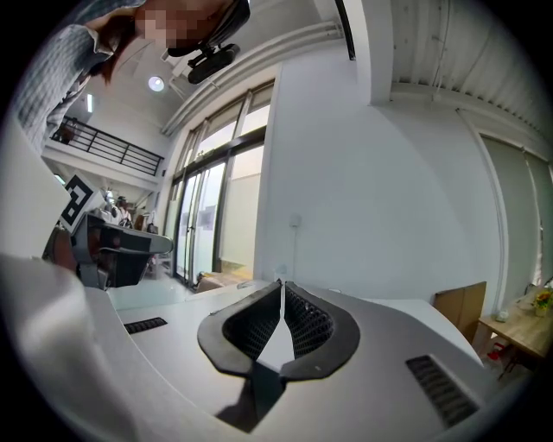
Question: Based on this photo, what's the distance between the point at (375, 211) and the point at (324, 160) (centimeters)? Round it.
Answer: They're about 58 cm apart.

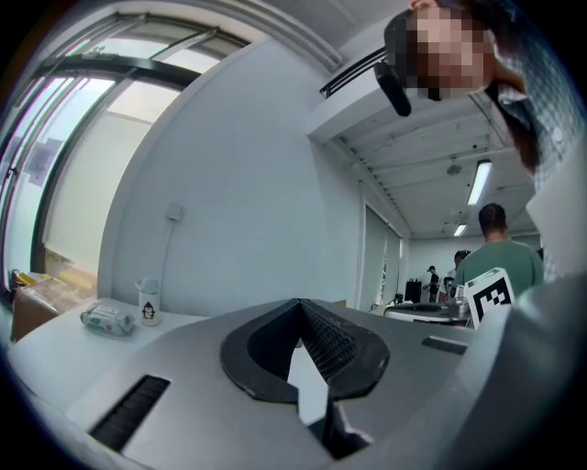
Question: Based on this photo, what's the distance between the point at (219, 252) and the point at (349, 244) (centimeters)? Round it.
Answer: They're about 143 cm apart.

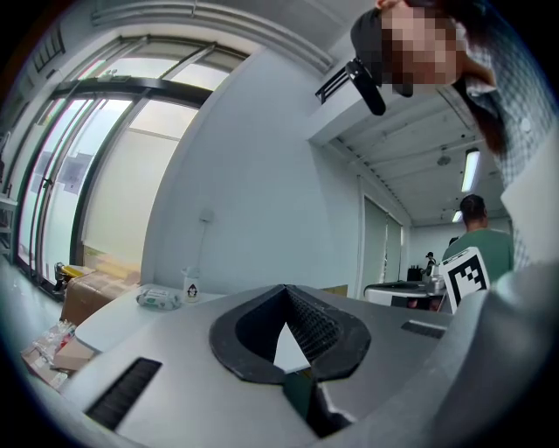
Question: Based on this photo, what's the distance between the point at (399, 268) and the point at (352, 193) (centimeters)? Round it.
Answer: They're about 411 cm apart.

